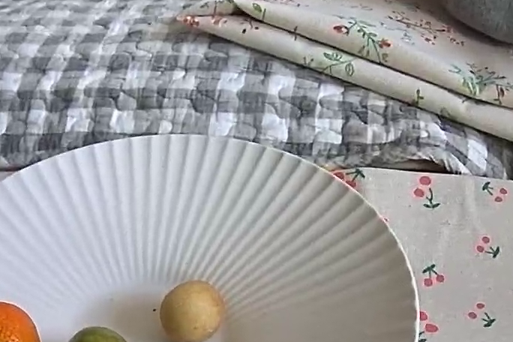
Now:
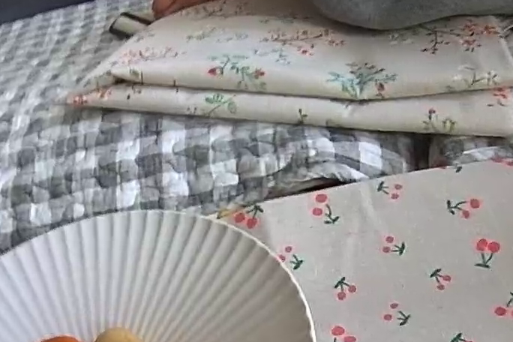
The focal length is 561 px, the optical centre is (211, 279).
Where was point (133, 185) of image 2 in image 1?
[230, 117]
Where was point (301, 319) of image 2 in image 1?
[403, 288]
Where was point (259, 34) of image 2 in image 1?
[384, 11]
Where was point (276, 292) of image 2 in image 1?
[376, 256]
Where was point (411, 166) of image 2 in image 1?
[511, 178]
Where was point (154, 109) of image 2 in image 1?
[268, 49]
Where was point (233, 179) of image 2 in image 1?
[336, 139]
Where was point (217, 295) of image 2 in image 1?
[309, 244]
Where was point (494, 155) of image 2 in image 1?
out of view
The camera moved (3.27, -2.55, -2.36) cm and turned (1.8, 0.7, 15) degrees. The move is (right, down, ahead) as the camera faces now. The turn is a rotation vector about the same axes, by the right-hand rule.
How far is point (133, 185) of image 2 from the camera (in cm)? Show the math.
Same point in image 1: (230, 117)
Lens distortion: small
Corrected for the turn = (230, 117) rotated by (-1.8, -0.7, -15) degrees = (183, 137)
Shift in x = 183 - 133 = 50 px
Pixels from centre = 183 - 211 = -28 px
Depth = (focal length × move right - pixels from centre × move ahead) / shift = (561 × 3.27 - (-28) × (-2.36)) / 50 = (1834.47 - 66.08) / 50 = 1768.39 / 50 = 35.4 cm
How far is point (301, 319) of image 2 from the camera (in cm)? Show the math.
Same point in image 1: (403, 288)
Lens distortion: too large to triangulate
Estimated depth ≈ 22.7 cm
